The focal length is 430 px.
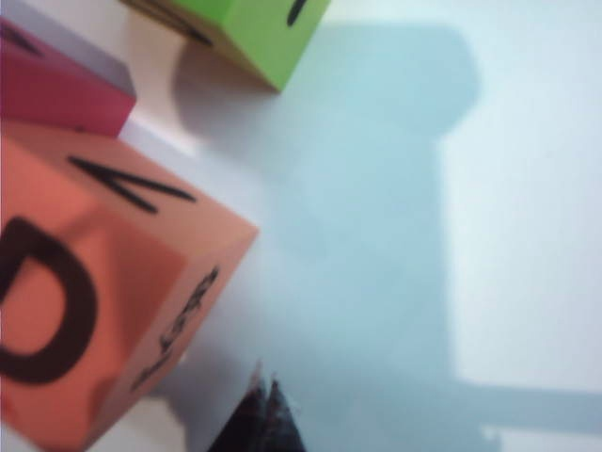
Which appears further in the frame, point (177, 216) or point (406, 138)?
point (406, 138)

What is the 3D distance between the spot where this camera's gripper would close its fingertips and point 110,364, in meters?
0.034

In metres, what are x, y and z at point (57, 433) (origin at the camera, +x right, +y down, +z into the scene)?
(-0.048, 0.040, 0.083)

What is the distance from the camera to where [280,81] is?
0.383 feet

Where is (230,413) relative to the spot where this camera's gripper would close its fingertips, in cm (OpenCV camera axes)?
(-1.5, 2.2, 3.9)

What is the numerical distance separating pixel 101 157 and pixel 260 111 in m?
0.045

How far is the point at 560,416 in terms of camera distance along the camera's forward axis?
122mm

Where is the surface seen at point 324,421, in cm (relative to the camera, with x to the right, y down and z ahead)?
(0.5, 6.0, 13.1)

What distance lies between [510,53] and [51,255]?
118mm

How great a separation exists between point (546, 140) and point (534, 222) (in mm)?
22

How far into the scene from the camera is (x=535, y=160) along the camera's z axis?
0.115 meters

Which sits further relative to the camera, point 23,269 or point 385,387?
point 385,387

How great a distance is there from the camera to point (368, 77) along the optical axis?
0.118 metres

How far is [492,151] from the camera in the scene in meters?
0.116

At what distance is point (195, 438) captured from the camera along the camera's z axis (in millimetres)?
137

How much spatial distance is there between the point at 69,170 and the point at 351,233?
7.3cm

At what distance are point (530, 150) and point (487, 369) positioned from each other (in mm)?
62

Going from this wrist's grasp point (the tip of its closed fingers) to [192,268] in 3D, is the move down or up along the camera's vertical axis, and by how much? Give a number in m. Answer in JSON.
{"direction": "up", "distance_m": 0.029}

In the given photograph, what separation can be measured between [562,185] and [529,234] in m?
0.015

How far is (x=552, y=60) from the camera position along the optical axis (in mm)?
112

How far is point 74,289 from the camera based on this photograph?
7.9 centimetres

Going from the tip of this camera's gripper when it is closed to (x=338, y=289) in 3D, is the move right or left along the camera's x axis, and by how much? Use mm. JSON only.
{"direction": "right", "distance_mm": 18}

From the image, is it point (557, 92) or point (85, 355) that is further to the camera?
point (557, 92)

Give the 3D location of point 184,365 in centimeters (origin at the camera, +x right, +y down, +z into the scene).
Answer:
(-3.8, 4.4, 13.5)

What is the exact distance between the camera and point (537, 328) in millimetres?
120
